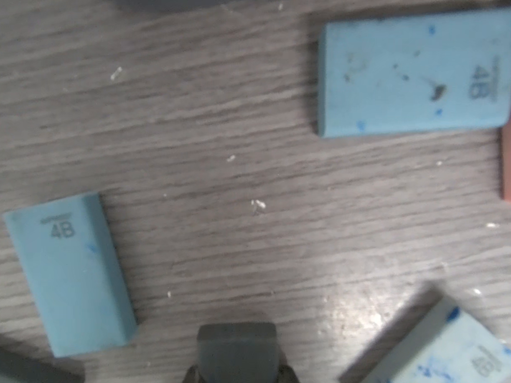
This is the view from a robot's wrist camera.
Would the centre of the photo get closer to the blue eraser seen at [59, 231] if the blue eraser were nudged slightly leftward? no
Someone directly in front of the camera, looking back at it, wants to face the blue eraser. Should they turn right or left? right
